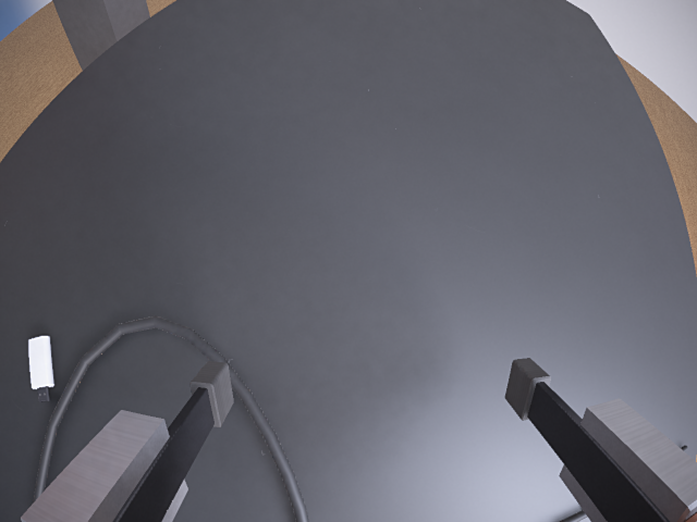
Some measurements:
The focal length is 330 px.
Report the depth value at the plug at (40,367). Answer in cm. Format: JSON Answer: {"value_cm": 10.5}
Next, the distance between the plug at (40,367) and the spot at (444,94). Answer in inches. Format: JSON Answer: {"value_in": 11.7}
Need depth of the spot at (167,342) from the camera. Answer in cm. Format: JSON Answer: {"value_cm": 12.7}
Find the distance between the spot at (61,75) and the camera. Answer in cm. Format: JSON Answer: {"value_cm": 134.8}
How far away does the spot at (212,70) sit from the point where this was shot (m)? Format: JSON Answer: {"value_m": 0.200}
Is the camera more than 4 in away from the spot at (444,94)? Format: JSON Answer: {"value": true}
